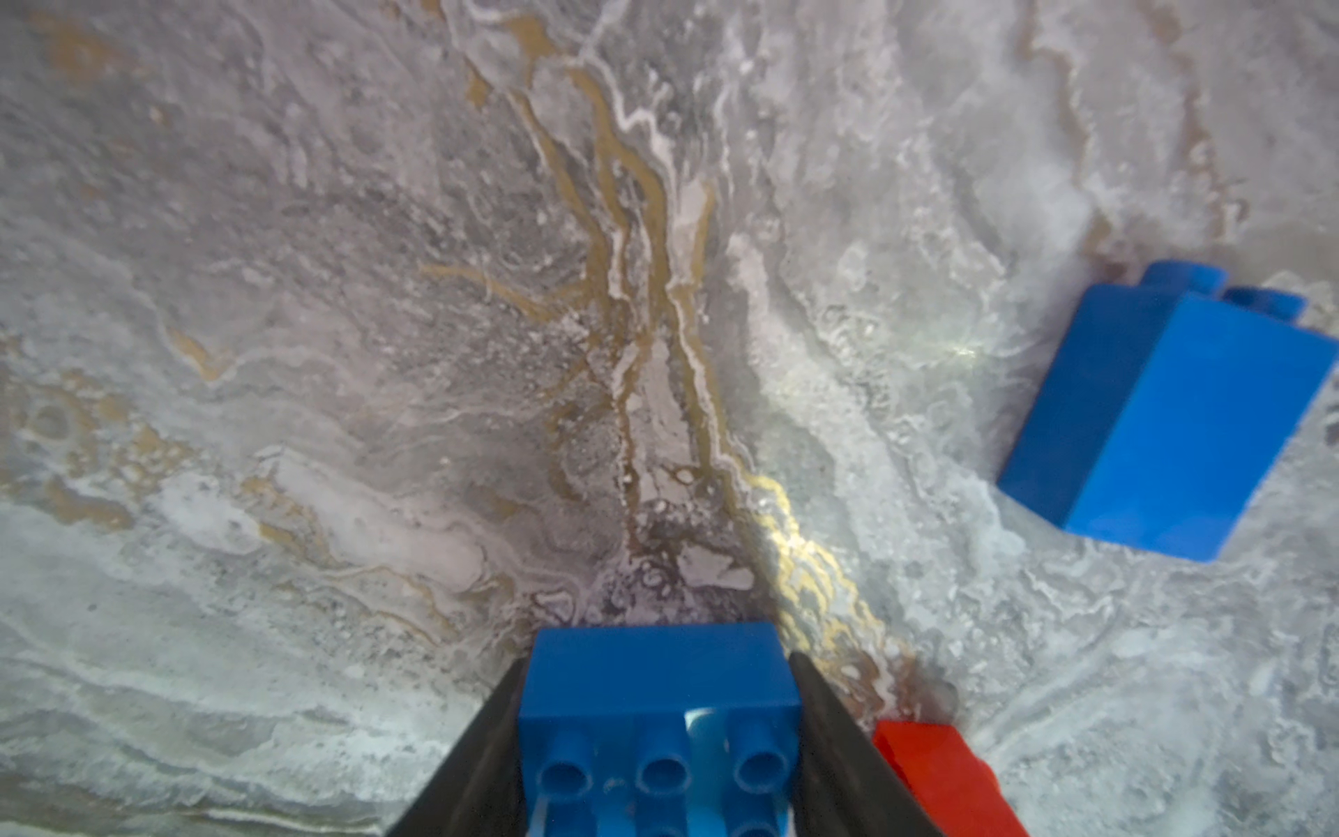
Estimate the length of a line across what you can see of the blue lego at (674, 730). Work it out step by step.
Real span ≈ 4.7 cm
Edges: (519, 730), (798, 730)
Apparent span = 798 − 519 = 279 px
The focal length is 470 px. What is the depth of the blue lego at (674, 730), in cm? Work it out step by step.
Distance = focal length × real span / apparent span = 470 × 4.7 / 279 = 7.9 cm
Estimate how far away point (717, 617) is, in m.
0.097
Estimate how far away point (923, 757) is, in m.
0.102
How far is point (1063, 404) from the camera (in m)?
0.083
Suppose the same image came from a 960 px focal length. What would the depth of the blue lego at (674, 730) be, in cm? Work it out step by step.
Distance = focal length × real span / apparent span = 960 × 4.7 / 279 = 16.2 cm
